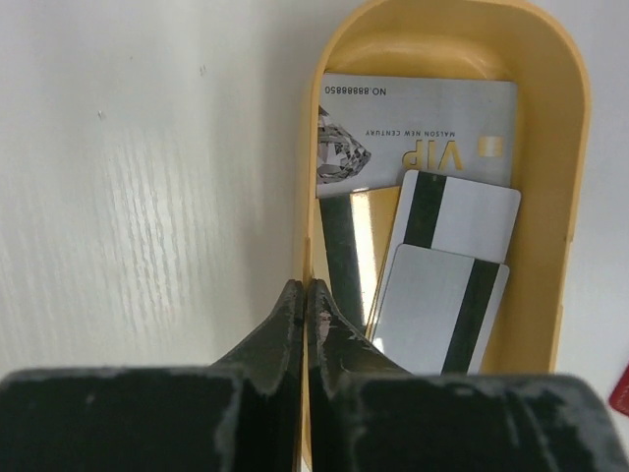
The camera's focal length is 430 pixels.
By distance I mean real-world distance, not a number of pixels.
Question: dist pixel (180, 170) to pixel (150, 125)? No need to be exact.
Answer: 0.02 meters.

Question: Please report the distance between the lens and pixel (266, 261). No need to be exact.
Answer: 0.18 meters.

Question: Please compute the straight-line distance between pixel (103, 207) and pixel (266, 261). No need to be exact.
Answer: 0.07 meters.

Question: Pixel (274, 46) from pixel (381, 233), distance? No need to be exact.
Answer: 0.09 meters.

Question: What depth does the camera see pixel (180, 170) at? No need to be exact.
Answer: 0.17 meters.

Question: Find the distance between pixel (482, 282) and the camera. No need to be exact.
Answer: 0.18 meters.

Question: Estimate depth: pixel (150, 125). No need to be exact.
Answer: 0.17 meters.

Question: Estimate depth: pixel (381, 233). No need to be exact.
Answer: 0.17 meters.

